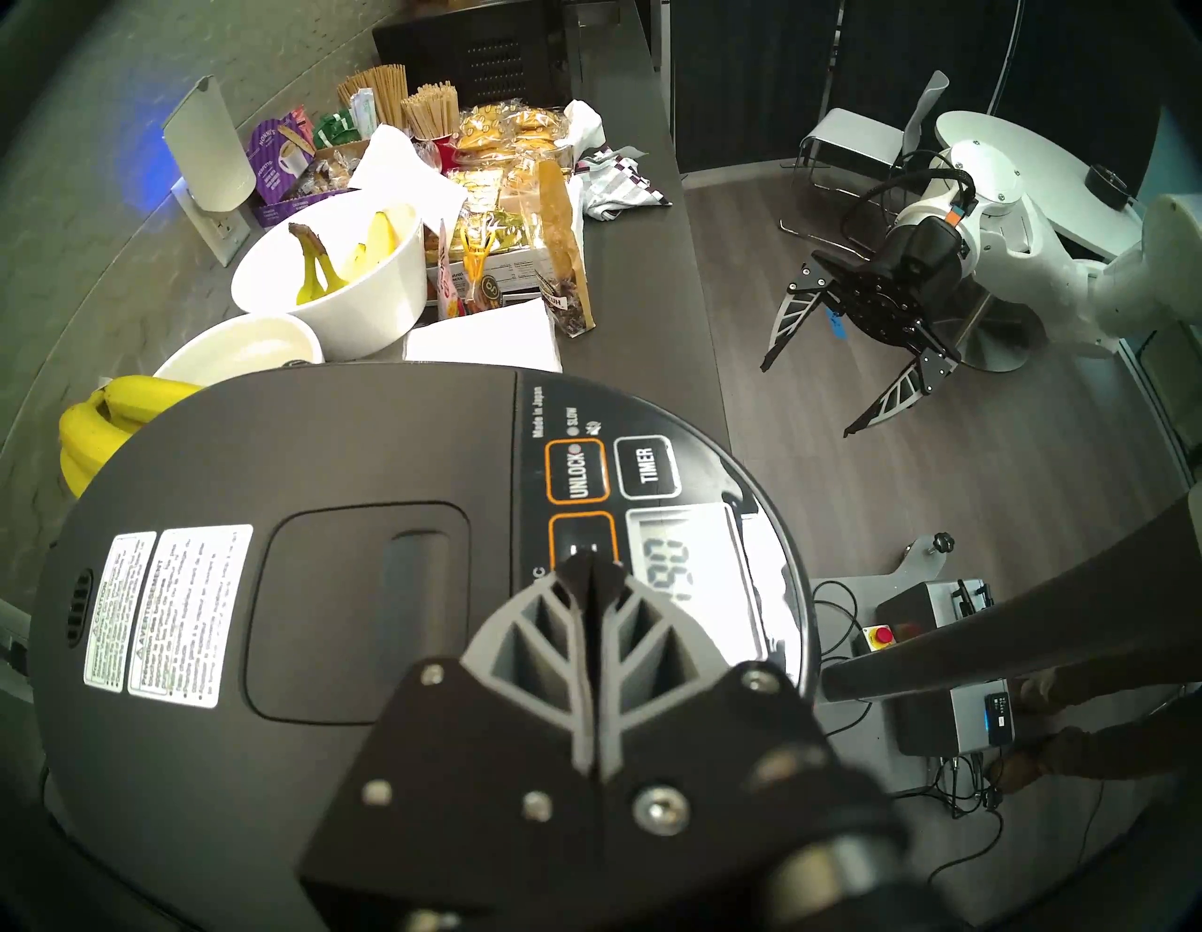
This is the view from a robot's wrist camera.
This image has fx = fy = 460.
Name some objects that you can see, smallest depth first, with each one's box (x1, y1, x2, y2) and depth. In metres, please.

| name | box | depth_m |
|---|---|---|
| white bowl | [154, 315, 324, 386] | 0.394 |
| white bowl | [231, 190, 426, 360] | 0.445 |
| packaged snack | [521, 159, 595, 337] | 0.505 |
| yellow banana | [362, 211, 400, 273] | 0.512 |
| purple snack box | [247, 114, 312, 206] | 0.522 |
| packaged snack | [289, 149, 359, 197] | 0.585 |
| packaged snack | [313, 110, 361, 150] | 0.607 |
| packaged snack | [447, 168, 504, 213] | 0.690 |
| wooden stir stick bundle | [338, 64, 408, 129] | 0.705 |
| packaged snack | [454, 101, 516, 153] | 0.731 |
| wooden stir stick bundle | [402, 82, 460, 140] | 0.744 |
| packaged snack | [504, 106, 569, 140] | 0.747 |
| white chair | [779, 70, 949, 249] | 1.668 |

